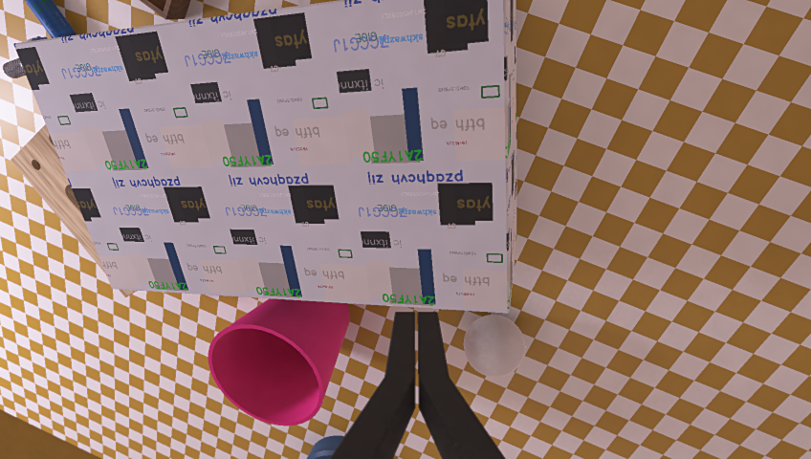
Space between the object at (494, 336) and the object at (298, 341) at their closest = 91 mm
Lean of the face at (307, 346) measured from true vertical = 8 degrees
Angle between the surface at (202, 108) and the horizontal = 0 degrees
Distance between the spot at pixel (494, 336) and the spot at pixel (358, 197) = 146 mm
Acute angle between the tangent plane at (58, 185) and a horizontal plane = 0 degrees
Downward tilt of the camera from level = 61 degrees
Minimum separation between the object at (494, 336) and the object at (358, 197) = 54 mm
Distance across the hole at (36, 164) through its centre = 8 mm
